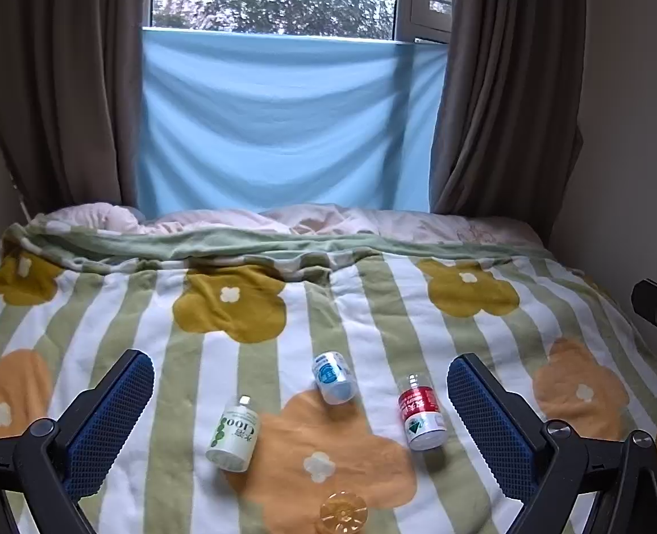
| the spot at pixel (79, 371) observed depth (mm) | 495 |
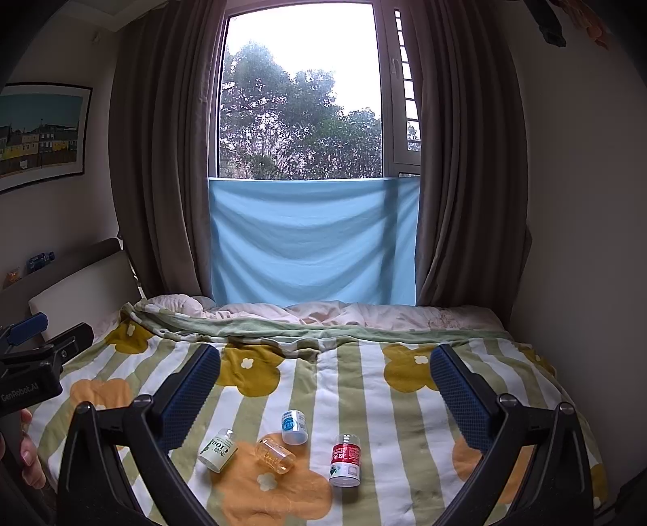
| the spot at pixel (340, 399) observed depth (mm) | 625 |
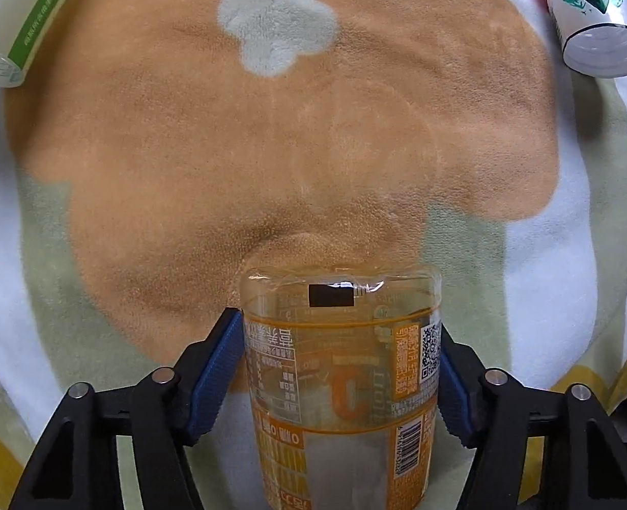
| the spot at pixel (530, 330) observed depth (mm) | 125 |
